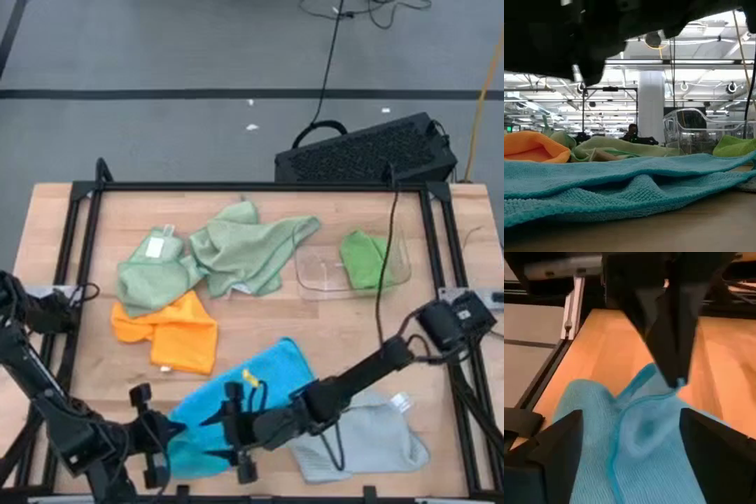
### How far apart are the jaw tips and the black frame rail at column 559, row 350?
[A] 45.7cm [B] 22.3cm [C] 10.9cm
B

